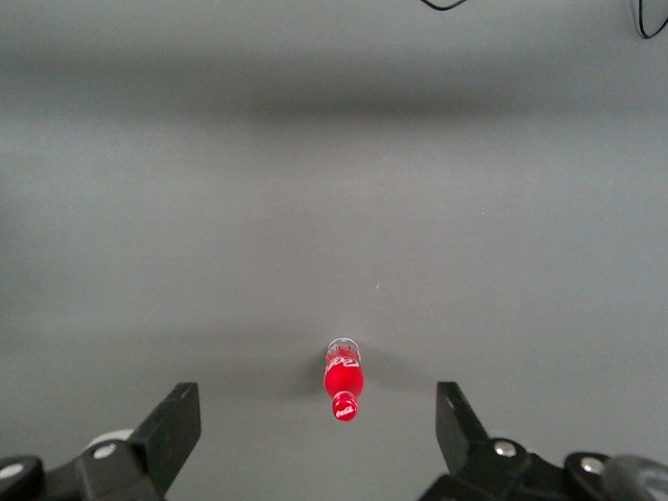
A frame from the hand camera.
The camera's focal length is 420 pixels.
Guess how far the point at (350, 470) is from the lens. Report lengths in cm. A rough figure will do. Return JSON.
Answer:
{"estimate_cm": 67}
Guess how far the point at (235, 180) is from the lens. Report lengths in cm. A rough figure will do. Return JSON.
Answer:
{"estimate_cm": 62}
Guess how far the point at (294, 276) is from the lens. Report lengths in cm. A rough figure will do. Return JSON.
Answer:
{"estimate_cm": 64}
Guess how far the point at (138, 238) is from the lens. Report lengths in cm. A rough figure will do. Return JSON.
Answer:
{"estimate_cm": 63}
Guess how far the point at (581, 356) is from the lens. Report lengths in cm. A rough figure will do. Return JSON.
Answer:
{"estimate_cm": 65}
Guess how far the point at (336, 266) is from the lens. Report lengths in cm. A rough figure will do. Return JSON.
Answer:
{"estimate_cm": 64}
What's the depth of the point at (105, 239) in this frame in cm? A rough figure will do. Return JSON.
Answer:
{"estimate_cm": 63}
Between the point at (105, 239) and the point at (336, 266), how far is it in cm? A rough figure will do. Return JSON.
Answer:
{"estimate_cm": 35}
